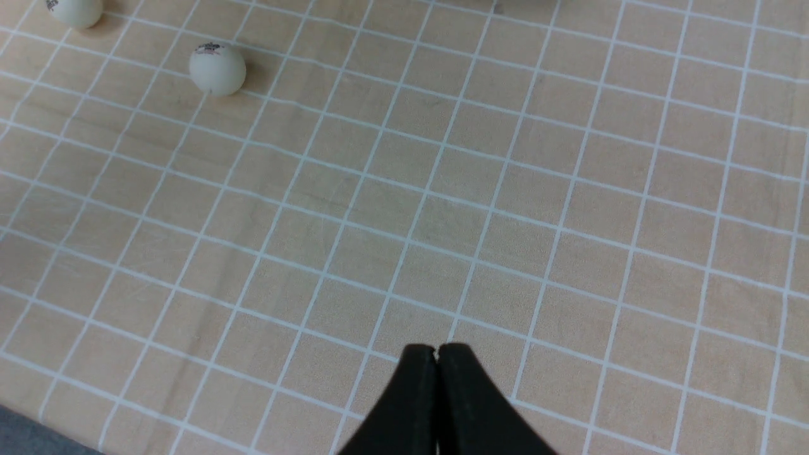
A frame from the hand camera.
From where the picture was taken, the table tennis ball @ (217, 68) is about 41.9 centimeters away.
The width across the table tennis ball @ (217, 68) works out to 3.9 centimeters.
